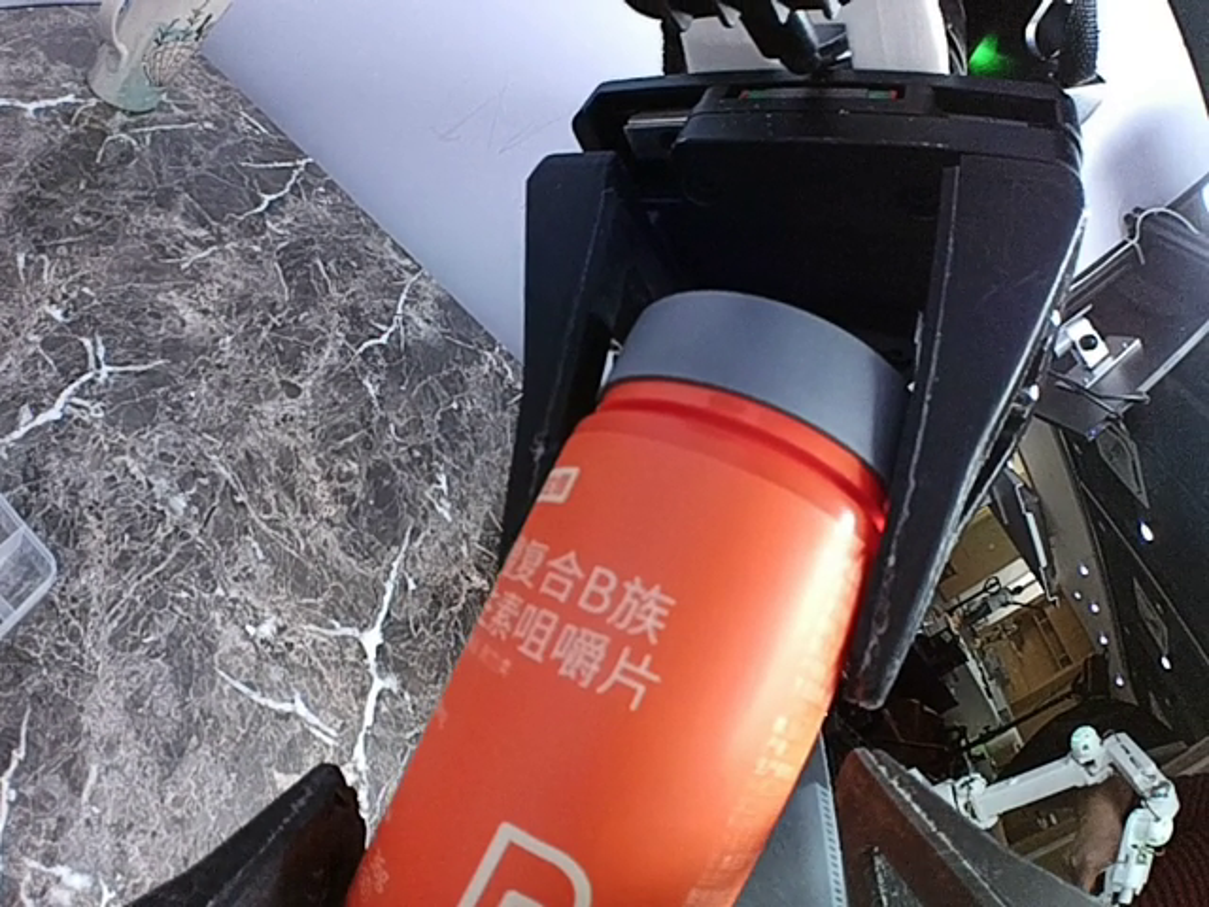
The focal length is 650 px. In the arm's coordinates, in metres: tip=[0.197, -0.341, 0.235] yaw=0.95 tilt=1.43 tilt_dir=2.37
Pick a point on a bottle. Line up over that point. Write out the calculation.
Bottle: at (662, 643)
Going straight down, the gripper lands at: (603, 799)
Offset right in the image ≈ -0.025 m (measured parallel to the ground, though from here the point appears right of the landing spot)
Offset up in the image ≈ 0.001 m
Image right, in the arm's axes = (cos(yaw), sin(yaw)) = (cos(0.95), sin(0.95)) = (0.582, 0.813)
Image up, in the arm's axes = (-sin(yaw), cos(yaw)) = (-0.813, 0.582)
Move = offset right × image right + offset up × image up = -0.025 × (0.582, 0.813) + 0.001 × (-0.813, 0.582) = (-0.015, -0.020) m
Goal = tip + move = (0.197, -0.341) + (-0.015, -0.020) = (0.182, -0.361) m
Length of the move = √((-0.015)² + (-0.020)²) = 0.025 m
Lined up before moving (within 0.02 m)? 0.025 ≥ 0.02, so no
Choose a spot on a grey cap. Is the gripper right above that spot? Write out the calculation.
Grey cap: at (756, 359)
Going straight down, the gripper lands at: (603, 799)
Offset right in the image ≈ -0.033 m (measured parallel to the ground, though from here the point appears right of the landing spot)
Offset up in the image ≈ 0.026 m
Image right, in the arm's axes = (cos(yaw), sin(yaw)) = (cos(0.95), sin(0.95)) = (0.582, 0.813)
Image up, in the arm's axes = (-sin(yaw), cos(yaw)) = (-0.813, 0.582)
Move = offset right × image right + offset up × image up = -0.033 × (0.582, 0.813) + 0.026 × (-0.813, 0.582) = (-0.040, -0.012) m
Goal = tip + move = (0.197, -0.341) + (-0.040, -0.012) = (0.157, -0.353) m
Length of the move = √((-0.040)² + (-0.012)²) = 0.042 m
Lined up (within 0.02 m)? 0.042 ≥ 0.02, so no
